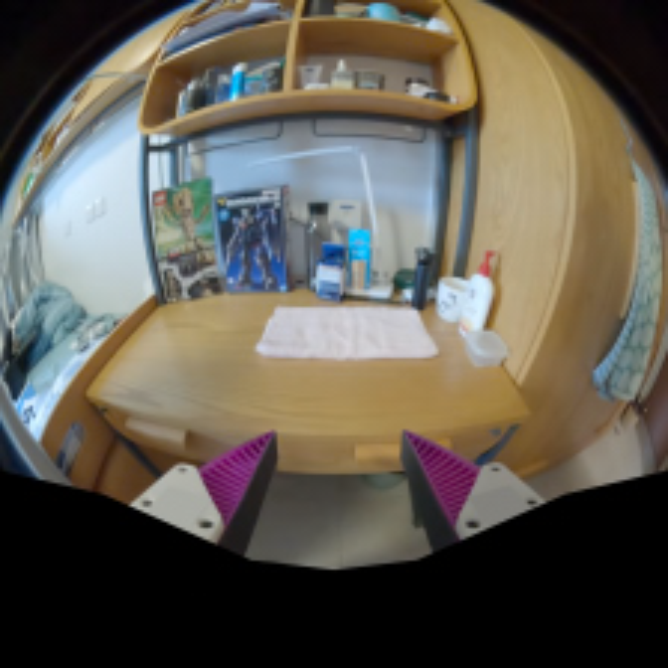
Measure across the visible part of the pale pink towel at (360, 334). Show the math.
Real span ≈ 36.1 cm
Edge pixels: (263, 334), (427, 334)
Span in pixels = 427 - 263 = 164 px
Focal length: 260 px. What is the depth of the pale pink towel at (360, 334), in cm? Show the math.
Distance = focal length * real span / span in pixels = 260 * 36.1 / 164 = 57.2 cm
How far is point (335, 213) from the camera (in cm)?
72.5
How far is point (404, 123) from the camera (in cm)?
50.4
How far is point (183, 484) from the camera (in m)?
0.08
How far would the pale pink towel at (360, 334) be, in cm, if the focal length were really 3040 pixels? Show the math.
Distance = focal length * real span / span in pixels = 3040 * 36.1 / 164 = 669.2 cm
